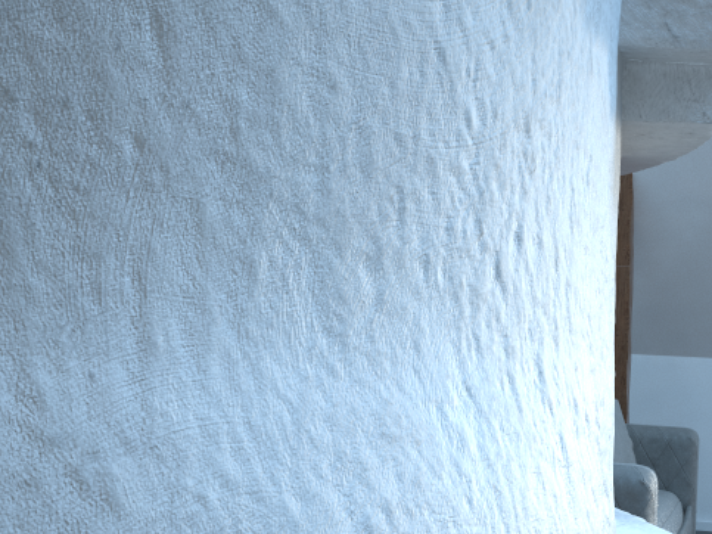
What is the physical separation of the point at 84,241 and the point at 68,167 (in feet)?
0.22

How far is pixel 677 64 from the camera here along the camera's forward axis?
2112mm

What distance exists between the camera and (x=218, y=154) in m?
1.30

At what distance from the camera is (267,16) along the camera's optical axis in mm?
1334

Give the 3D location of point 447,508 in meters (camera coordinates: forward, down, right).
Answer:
(1.38, 0.26, 0.10)

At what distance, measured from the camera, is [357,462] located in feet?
4.28

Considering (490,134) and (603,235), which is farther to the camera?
(603,235)

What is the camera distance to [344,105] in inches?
54.9

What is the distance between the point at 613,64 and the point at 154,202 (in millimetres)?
972

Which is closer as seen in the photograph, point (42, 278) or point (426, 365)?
point (42, 278)

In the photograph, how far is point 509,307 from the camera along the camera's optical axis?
1.60 m

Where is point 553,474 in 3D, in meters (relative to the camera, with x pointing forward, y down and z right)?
(1.61, 0.26, 0.25)

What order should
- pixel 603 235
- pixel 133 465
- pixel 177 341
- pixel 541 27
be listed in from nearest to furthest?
pixel 133 465 < pixel 177 341 < pixel 541 27 < pixel 603 235

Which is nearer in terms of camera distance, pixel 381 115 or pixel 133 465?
pixel 133 465

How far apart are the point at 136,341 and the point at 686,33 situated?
1148 millimetres

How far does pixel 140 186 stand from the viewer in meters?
1.25

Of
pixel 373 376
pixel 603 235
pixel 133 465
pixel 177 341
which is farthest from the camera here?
pixel 603 235

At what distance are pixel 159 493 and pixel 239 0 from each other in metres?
0.49

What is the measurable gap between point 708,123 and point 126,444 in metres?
1.30

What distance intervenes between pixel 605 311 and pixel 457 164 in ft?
1.79

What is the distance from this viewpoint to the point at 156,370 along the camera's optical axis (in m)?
1.22

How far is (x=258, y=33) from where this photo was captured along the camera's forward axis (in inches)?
52.3

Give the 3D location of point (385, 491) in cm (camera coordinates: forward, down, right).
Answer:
(131, 23, 3)
